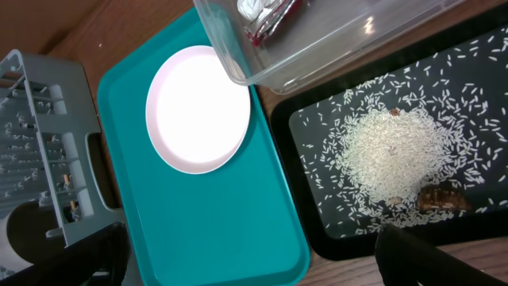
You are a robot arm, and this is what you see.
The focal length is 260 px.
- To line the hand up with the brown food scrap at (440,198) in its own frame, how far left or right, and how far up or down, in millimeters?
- right by 188mm; down by 86mm
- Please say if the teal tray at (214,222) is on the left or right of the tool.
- left
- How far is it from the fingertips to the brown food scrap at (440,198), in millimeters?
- 248mm
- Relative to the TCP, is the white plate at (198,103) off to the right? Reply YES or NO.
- NO
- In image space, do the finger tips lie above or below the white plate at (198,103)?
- below
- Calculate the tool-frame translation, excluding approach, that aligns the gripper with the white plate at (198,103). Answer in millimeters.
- left by 82mm; down by 39mm
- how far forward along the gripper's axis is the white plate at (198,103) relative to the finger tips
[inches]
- 12.2in
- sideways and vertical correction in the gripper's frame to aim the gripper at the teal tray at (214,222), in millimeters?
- left by 57mm; down by 199mm
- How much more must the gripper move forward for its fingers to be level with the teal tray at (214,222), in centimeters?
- 23.0cm
